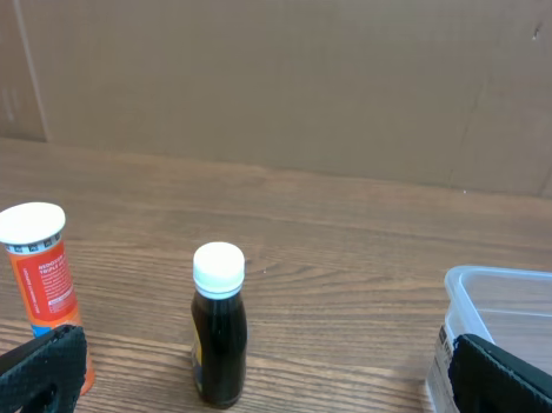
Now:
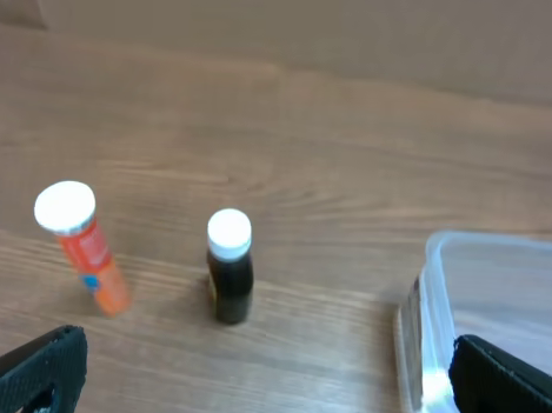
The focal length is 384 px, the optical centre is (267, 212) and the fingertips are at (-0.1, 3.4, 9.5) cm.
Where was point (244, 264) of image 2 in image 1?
[236, 306]
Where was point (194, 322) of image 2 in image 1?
[172, 408]
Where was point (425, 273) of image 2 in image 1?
[451, 311]
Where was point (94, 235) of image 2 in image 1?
[59, 263]
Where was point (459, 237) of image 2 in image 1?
[479, 271]
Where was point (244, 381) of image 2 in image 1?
out of view
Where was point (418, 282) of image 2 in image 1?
[444, 330]
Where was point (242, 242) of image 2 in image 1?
[233, 276]
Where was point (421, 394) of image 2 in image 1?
out of view
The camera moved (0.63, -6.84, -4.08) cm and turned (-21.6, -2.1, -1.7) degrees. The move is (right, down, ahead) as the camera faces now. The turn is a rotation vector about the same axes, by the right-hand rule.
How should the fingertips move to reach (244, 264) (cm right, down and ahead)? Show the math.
Match in image 1: (236, 306)
Lens distortion: small
With the camera's turn undone = (236, 306) rotated by (21.6, 2.1, 1.7) degrees = (250, 158)
Parallax in y = 158 - 264 = -106 px
Pixels from centre = 158 - 212 = -54 px
Depth = (focal length × move down - pixels from centre × move ahead) / parallax = (384 × (-6.84) - (-54) × (-4.08)) / (-106) = (-2626.56 - 220.32) / (-106) = -2846.88 / (-106) = 26.9 cm
Right of the camera = (x - centre x) × depth / focal length = (244 - 267) × 26.9 / 384 = -1.6 cm
Down from the camera = (y - centre y) × depth / focal length = (264 - 212) × 26.9 / 384 = 3.6 cm
From the fingertips = (right, down, depth) - fingertips = (-1.6, 3.6, 26.9) - (-0.1, 3.4, 9.5) = (-1.5, 0.2, 17.4) cm
If I closed now, would that point be between the fingertips? no
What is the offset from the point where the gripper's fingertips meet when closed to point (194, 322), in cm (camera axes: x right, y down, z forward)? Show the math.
Match in image 1: (172, 408)
Lens distortion: small
With the camera's turn undone = (172, 408) rotated by (21.6, 2.1, 1.7) degrees = (193, 245)
Parallax in y = 245 - 322 = -77 px
Pixels from centre = 245 - 212 = 33 px
Depth = (focal length × move down - pixels from centre × move ahead) / parallax = (384 × (-6.84) - 33 × (-4.08)) / (-77) = (-2626.56 - (-134.64)) / (-77) = -2491.92 / (-77) = 32.4 cm
Right of the camera = (x - centre x) × depth / focal length = (194 - 267) × 32.4 / 384 = -6.2 cm
Down from the camera = (y - centre y) × depth / focal length = (322 - 212) × 32.4 / 384 = 9.3 cm
From the fingertips = (right, down, depth) - fingertips = (-6.2, 9.3, 32.4) - (-0.1, 3.4, 9.5) = (-6.1, 5.9, 22.9) cm
If I closed now, would that point be between the fingertips? no
